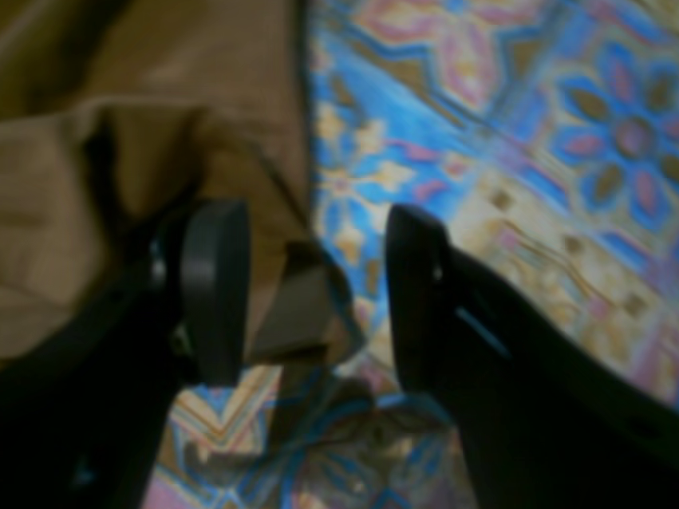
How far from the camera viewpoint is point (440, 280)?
86 mm

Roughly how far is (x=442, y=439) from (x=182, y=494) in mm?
103

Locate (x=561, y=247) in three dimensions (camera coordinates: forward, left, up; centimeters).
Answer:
(18.2, -8.9, 0.3)

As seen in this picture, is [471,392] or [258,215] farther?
[258,215]

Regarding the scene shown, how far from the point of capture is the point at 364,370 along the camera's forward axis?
0.566 ft

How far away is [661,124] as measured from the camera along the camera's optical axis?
0.189 metres

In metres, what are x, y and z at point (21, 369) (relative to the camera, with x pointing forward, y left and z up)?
(0.060, 0.046, -0.017)

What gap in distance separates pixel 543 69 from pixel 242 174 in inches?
5.16

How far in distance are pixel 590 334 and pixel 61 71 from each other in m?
0.234

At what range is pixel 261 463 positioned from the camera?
0.544ft

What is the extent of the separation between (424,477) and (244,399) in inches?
2.98

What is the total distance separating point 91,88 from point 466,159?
154 millimetres

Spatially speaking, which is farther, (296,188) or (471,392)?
(296,188)

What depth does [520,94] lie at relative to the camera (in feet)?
0.607

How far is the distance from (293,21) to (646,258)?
17.2 cm

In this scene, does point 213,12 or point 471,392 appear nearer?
point 471,392

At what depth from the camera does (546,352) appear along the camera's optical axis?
0.068m

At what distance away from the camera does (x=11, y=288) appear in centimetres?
14.2

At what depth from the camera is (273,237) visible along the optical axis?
158mm

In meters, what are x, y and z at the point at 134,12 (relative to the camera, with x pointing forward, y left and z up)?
(0.171, 0.082, 0.097)

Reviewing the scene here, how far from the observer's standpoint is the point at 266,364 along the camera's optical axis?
6.69 inches
